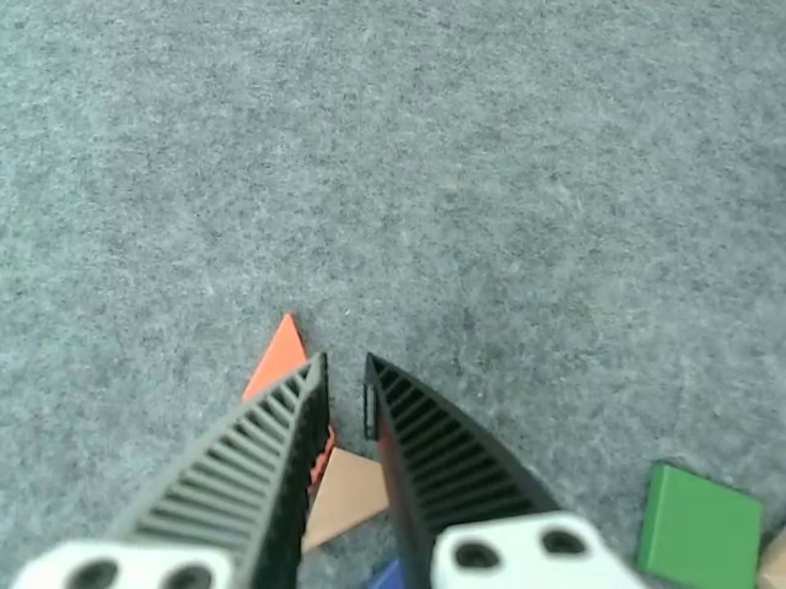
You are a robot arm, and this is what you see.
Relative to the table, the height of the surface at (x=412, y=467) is 10 centimetres.
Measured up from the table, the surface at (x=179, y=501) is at 10 centimetres.
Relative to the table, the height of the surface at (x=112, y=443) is 0 centimetres.
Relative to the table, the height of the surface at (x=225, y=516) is 11 centimetres.
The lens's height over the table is 20 centimetres.
